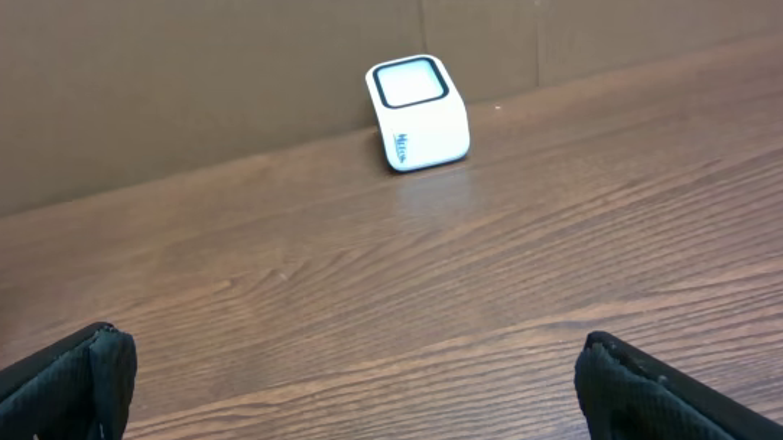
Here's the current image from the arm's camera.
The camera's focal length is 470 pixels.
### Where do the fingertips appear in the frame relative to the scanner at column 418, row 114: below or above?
In the frame, the fingertips are below the scanner at column 418, row 114.

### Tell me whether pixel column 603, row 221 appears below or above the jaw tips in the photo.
Pixel column 603, row 221 appears above the jaw tips in the photo.

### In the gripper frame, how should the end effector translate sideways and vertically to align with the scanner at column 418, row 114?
Shift 0.067 metres right and 0.074 metres down.

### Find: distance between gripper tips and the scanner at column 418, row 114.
Estimated at 0.407 metres.

